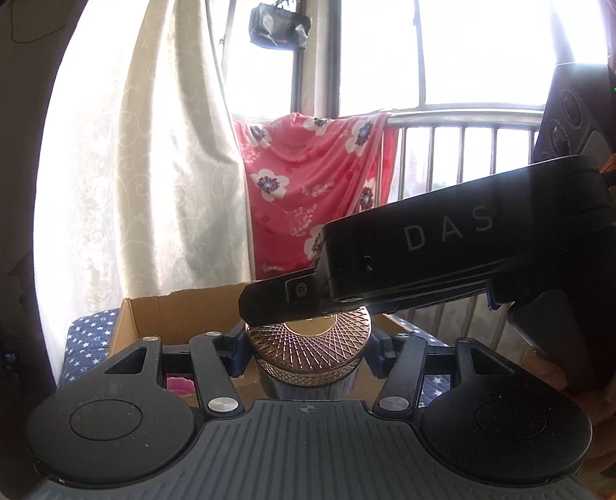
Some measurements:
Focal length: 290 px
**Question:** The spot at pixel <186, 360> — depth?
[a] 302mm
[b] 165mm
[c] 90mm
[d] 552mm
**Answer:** [c]

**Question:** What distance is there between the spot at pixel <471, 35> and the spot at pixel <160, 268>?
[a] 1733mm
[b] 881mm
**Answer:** [a]

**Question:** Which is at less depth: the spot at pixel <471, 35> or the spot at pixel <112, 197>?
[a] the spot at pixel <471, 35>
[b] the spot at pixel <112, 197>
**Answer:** [b]

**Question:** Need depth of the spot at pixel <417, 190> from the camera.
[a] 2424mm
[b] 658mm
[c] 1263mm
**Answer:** [c]

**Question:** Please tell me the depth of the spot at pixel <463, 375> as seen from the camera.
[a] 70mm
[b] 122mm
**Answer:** [a]

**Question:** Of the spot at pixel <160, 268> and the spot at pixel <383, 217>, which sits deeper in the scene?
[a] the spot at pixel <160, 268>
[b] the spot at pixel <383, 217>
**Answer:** [a]

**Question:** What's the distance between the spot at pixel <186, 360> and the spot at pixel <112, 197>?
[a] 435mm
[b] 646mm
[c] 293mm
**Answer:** [b]

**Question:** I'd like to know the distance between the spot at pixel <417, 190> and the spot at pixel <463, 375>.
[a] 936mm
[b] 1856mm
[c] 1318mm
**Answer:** [c]

